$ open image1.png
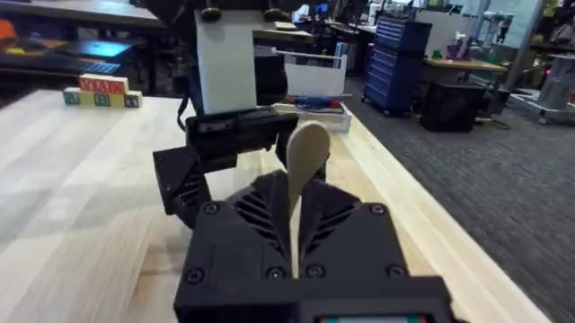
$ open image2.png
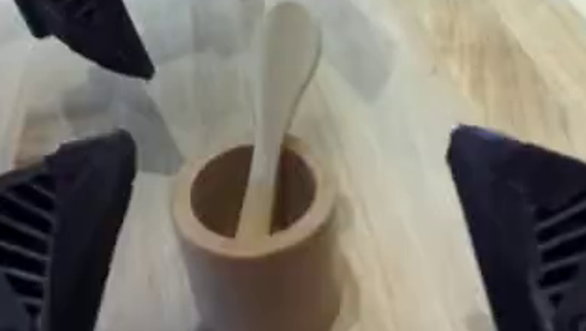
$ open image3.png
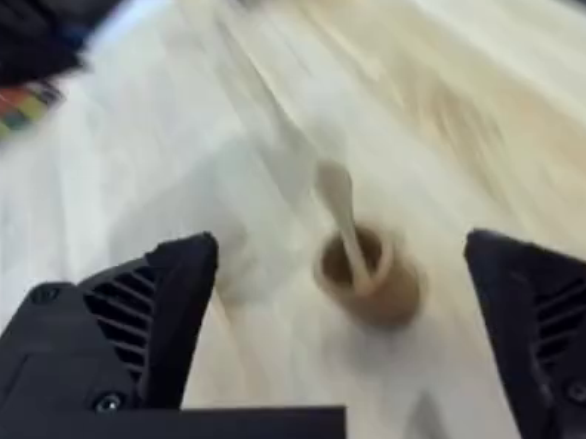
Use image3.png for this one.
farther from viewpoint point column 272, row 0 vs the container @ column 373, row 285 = point column 272, row 0
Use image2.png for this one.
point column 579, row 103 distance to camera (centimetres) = 33.9
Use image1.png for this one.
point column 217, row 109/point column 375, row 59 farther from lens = point column 375, row 59
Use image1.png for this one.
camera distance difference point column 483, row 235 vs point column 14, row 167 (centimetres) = 146.8
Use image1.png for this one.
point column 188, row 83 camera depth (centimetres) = 42.0
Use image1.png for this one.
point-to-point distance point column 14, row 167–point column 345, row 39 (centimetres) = 532.2
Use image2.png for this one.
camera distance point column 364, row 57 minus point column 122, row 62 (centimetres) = 9.8
